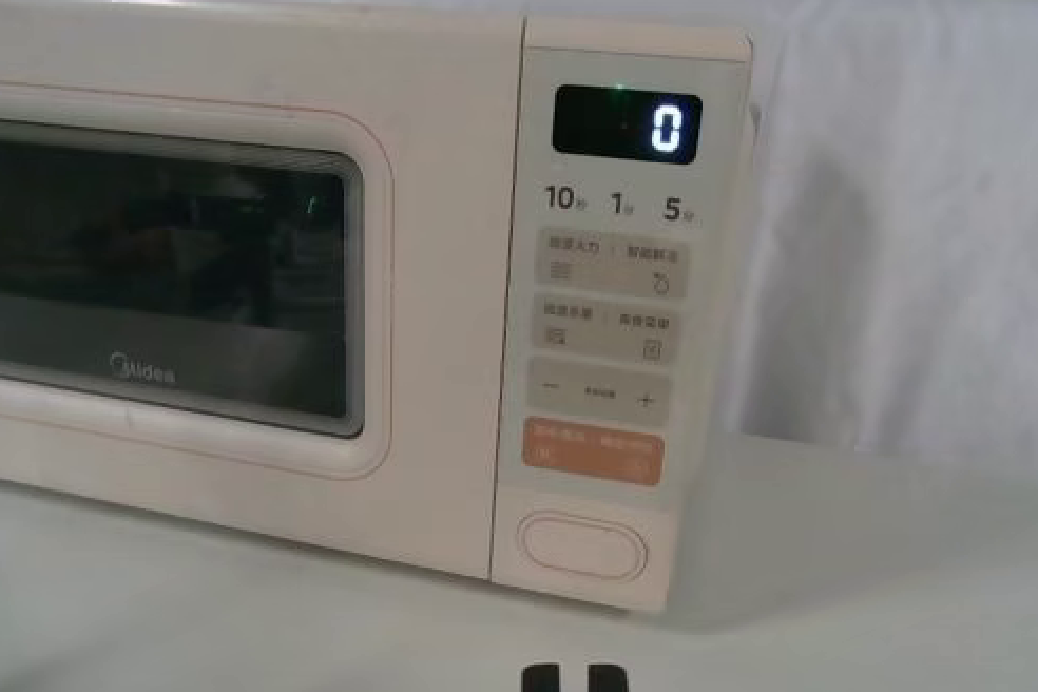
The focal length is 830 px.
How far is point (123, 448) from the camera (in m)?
0.41
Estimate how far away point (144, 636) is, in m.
0.35
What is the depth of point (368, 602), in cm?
38.5
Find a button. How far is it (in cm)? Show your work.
Location: (598, 547)
Opposite edges: (517, 533), (645, 557)
Span in pixels = sqrt((645 - 517)^2 + (557 - 533)^2) = 130 px
Physical span ≈ 5.7 cm
Depth = focal length * physical span / span in pixels = 830 * 5.7 / 130 = 36.4 cm
